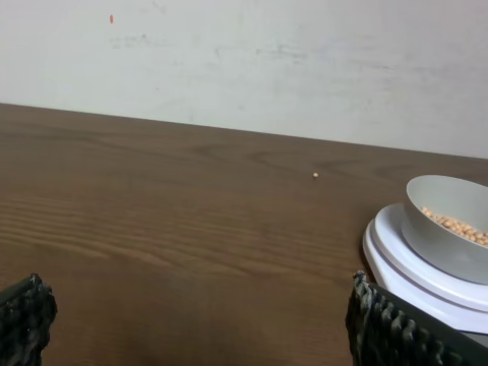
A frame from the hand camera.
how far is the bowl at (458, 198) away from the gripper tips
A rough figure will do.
37 centimeters
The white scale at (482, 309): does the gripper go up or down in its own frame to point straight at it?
down
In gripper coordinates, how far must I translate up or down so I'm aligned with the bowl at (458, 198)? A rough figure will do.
down by 9 centimeters
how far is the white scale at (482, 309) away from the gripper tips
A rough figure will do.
30 centimeters
